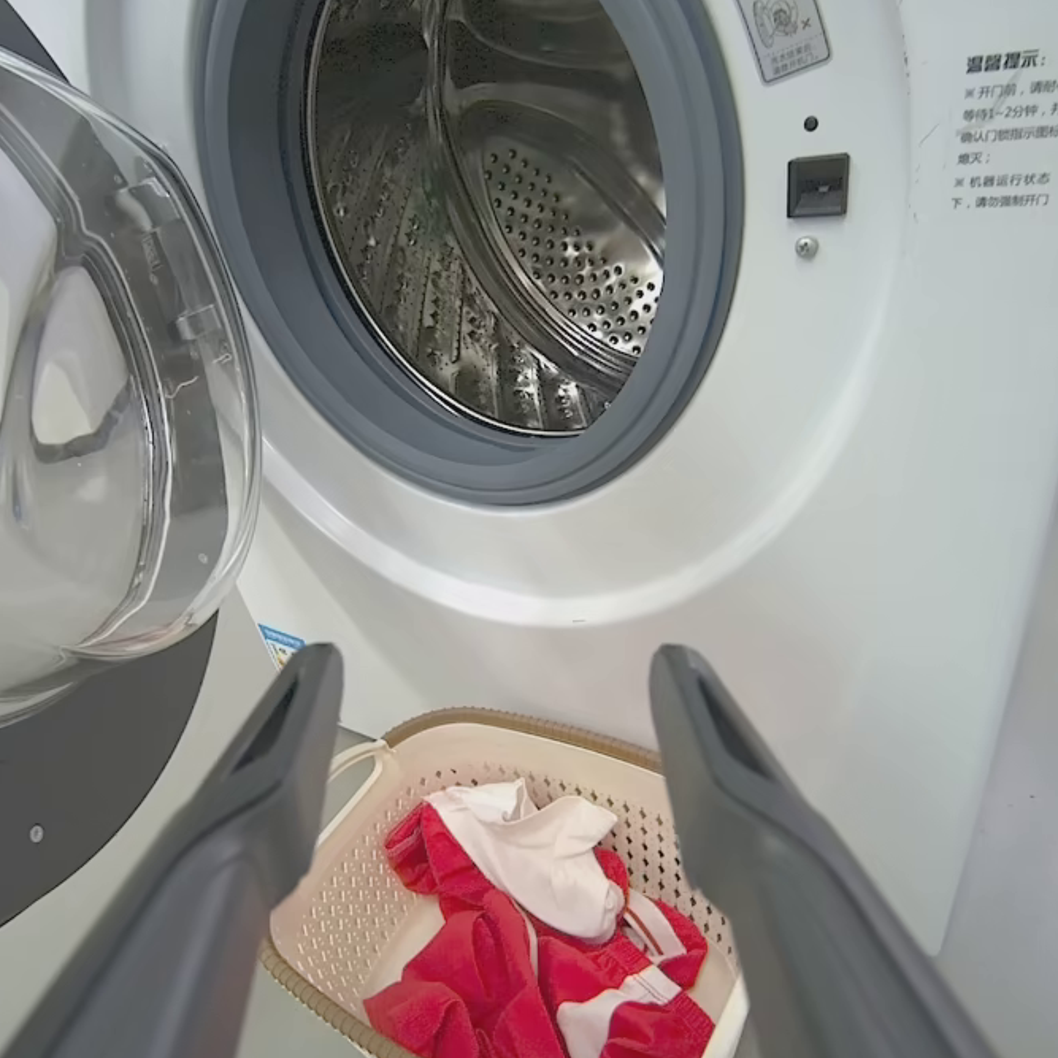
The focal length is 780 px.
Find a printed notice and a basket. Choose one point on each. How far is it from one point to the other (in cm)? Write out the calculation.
Printed notice: at (1011, 116), depth ≈ 23.4 cm
Basket: at (460, 746), depth ≈ 56.6 cm
Offset across the image ≈ 32.8 cm
Depth offset = 56.6 - 23.4 = 33.2 cm
Straight-line distance = √(offset across the image² + depth offset²) = √(32.8² + 33.2²) = 46.7 cm
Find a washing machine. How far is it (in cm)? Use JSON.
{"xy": [665, 362], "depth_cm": 36.1}
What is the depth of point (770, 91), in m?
0.283
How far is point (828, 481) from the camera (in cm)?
33.2
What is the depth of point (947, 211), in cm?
25.6
